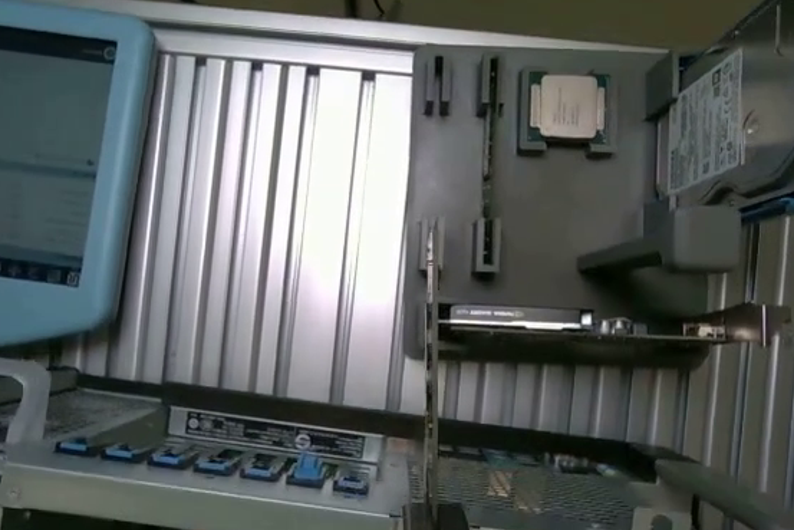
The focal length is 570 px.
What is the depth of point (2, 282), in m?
0.358
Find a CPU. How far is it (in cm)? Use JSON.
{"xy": [569, 105], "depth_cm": 37.5}
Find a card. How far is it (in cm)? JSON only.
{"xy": [576, 323], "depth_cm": 30.7}
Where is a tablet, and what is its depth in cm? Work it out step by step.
Location: (23, 158)
Endpoints: (42, 5), (42, 339)
Size in pixels = 339 - 5 = 334 px
True size ≈ 21.7 cm
Distance = focal length · true size / size in pixels = 570 · 21.7 / 334 = 37.0 cm
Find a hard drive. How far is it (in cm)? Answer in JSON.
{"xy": [727, 101], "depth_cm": 30.2}
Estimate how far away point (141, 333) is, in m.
0.389
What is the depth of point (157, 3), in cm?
39.6
